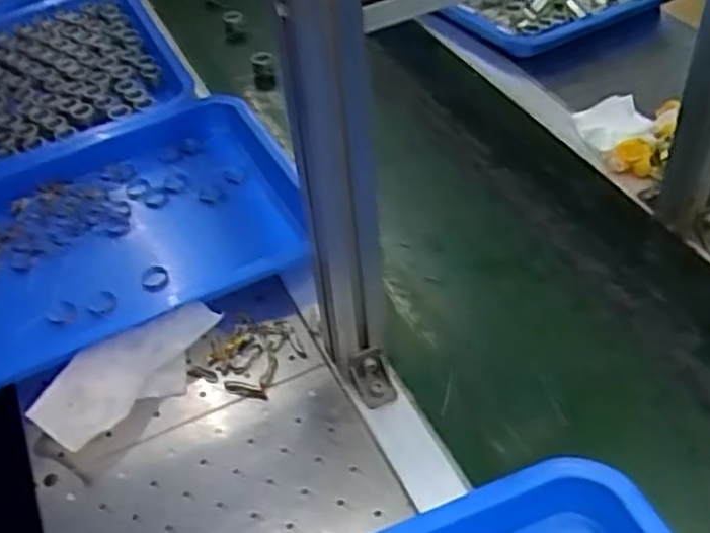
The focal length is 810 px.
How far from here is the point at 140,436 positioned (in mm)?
624

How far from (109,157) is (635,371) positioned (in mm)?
575

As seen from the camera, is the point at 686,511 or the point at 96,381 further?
the point at 96,381

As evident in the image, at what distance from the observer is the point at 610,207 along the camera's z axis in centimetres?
75.6

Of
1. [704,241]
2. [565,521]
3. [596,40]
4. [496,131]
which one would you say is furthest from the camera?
[596,40]

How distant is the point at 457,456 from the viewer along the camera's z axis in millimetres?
600

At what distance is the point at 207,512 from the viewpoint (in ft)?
1.869

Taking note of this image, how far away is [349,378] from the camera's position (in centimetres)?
63.2

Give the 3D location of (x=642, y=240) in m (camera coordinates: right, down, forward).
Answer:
(0.256, -0.023, 0.728)

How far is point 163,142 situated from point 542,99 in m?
0.414

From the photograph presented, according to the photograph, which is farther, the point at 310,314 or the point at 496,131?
the point at 496,131

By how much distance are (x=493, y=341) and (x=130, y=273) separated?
1.127ft

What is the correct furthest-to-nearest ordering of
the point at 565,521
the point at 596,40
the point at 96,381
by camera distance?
1. the point at 596,40
2. the point at 96,381
3. the point at 565,521

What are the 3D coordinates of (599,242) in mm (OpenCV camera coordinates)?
(216, -21, 723)

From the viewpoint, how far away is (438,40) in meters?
0.996

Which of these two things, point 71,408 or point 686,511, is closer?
point 686,511

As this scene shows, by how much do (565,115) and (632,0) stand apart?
221 millimetres

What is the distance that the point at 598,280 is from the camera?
27.40 inches

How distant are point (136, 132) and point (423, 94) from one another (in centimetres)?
32.5

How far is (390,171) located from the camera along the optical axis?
0.814 meters

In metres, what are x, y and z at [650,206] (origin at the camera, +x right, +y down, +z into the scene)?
(0.271, -0.055, 0.751)

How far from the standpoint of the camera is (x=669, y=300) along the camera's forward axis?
26.73 inches

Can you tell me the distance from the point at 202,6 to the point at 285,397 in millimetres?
750
